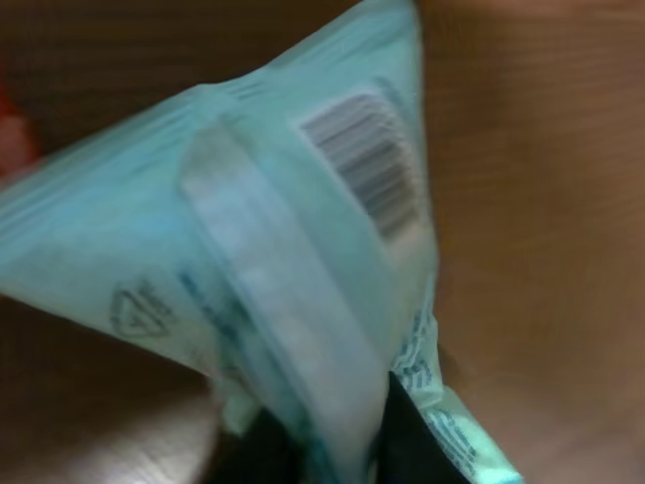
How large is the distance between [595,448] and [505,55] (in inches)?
6.37

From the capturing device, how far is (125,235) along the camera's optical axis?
0.081 meters

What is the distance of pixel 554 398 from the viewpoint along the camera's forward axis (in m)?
0.164

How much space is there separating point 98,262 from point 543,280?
0.472 feet

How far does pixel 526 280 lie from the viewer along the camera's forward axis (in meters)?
0.153

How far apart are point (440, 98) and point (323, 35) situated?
0.138ft

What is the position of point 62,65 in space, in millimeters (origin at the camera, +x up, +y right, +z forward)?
(34, -50, 85)

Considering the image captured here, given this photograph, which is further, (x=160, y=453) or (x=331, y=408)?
(x=160, y=453)

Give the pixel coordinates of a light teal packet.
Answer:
(258, 230)

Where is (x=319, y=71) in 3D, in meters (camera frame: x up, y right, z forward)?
(0.039, -0.001, 0.099)

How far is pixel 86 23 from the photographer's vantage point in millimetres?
86

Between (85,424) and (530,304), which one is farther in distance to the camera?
(530,304)

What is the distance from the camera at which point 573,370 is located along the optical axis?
0.552 ft

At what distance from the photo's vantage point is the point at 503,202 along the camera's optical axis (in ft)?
0.475

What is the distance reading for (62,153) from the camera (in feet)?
0.274

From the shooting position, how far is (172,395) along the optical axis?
9.9 cm

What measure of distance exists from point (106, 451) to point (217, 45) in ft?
0.303

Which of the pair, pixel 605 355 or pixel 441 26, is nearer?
pixel 441 26
